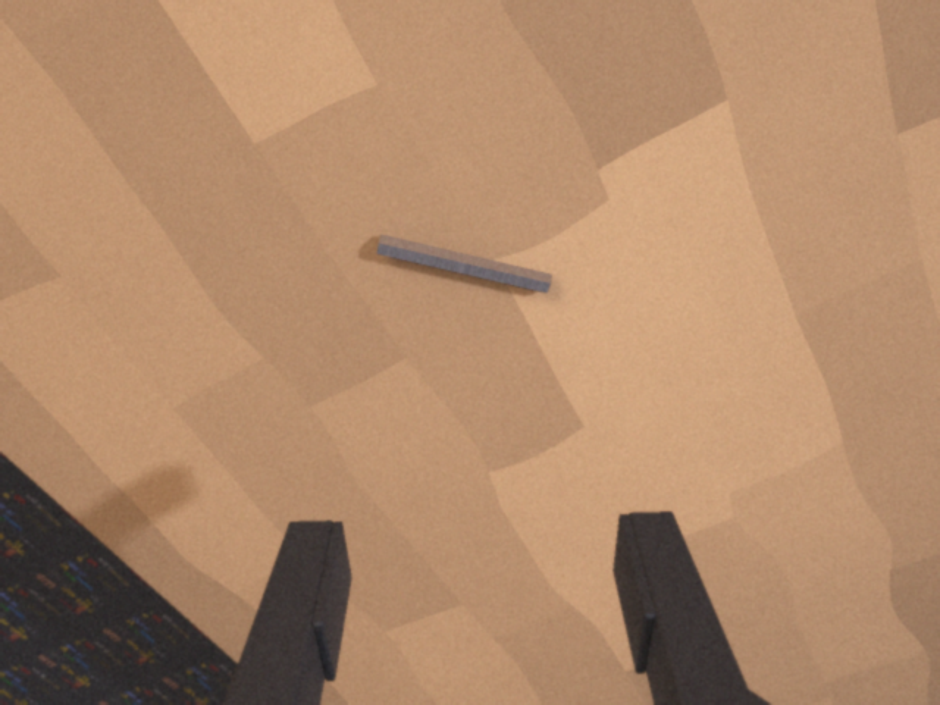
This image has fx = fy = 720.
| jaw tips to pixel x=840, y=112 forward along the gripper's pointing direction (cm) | 10.9 |
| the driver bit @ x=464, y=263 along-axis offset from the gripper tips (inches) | 4.1 |
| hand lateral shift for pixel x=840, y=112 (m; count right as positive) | 0.098 |
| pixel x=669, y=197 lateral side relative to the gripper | right |
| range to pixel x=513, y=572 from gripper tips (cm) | 17.0 |
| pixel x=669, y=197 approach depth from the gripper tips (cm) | 10.9 |
